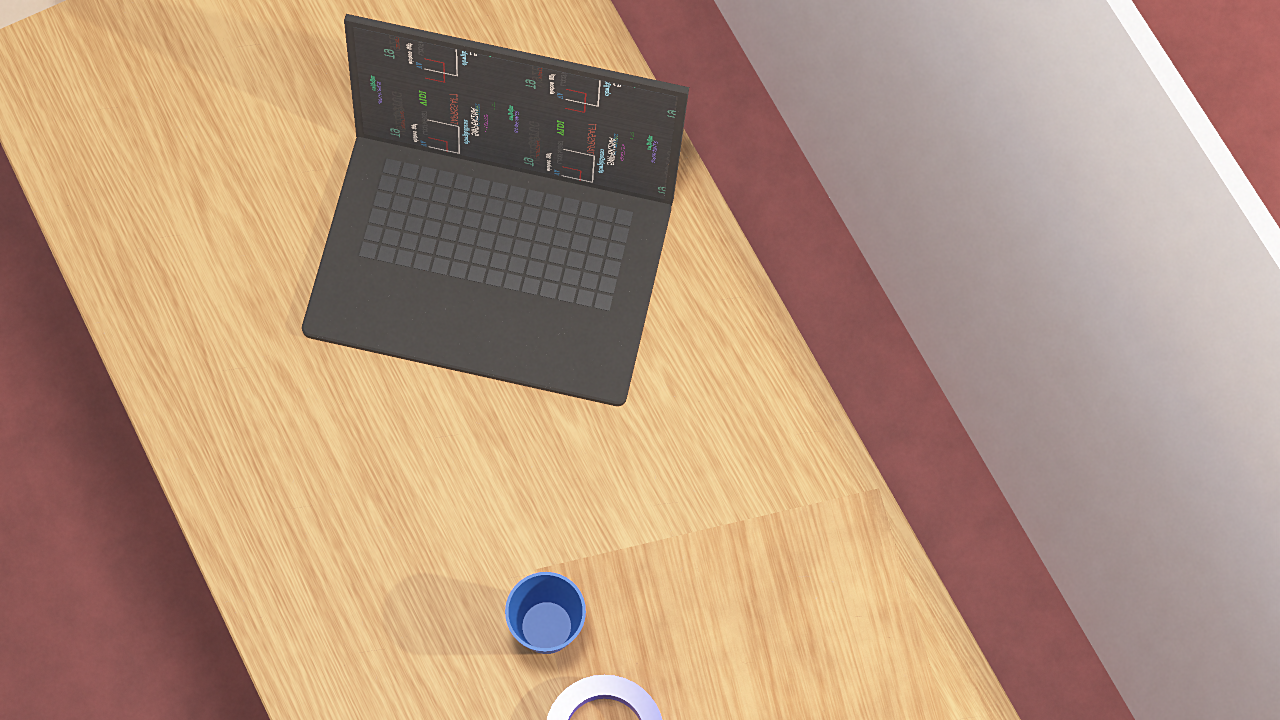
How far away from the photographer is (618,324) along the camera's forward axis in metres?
2.212

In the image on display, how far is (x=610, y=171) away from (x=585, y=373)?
0.687 feet

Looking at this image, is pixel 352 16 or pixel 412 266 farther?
pixel 412 266

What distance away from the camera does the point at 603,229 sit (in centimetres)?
224.3

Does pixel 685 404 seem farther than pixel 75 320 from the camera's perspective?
No

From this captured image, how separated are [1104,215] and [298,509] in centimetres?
85.5

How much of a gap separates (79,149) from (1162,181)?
1.100 meters

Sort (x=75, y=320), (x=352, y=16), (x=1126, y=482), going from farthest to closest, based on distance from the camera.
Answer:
(x=75, y=320) → (x=1126, y=482) → (x=352, y=16)

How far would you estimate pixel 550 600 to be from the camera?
212.4 centimetres

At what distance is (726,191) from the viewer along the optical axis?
3039 mm

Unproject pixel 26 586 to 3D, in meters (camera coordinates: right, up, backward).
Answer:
(-0.801, -0.296, -2.842)

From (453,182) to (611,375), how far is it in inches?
10.47

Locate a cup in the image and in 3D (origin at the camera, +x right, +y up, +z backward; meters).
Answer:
[545,612], at (-0.092, -0.247, -2.127)

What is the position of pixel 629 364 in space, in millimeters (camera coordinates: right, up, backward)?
(-11, -5, -2199)

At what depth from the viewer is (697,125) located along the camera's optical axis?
10.070ft

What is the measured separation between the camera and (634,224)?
224.7cm

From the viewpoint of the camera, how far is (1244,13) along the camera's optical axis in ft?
10.318

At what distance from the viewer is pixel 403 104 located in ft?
7.202
